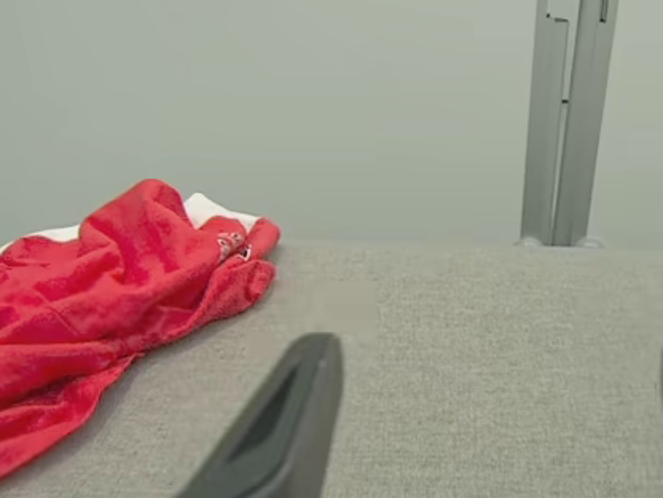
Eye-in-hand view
Estimate depth: the surface at [18, 358]. Measure in mm. Return JSON.
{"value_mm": 334}
Work out how far the surface at [442, 238] is from the camera's viewpoint. Measure in mm. Return JSON.
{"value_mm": 855}
What depth would a depth sensor at the camera report for the grey metal post near [561, 7] (mm)? Return JSON.
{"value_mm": 746}
How far from the camera would you say the surface at [603, 214] is (mm)? Return JSON.
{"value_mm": 823}
Depth check: which is nearer the camera, the surface at [603, 369] or the surface at [356, 72]? Return JSON.
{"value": "surface at [603, 369]"}
Give the depth of the surface at [353, 23] relative to the camera. Measure in mm. Return JSON.
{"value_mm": 776}
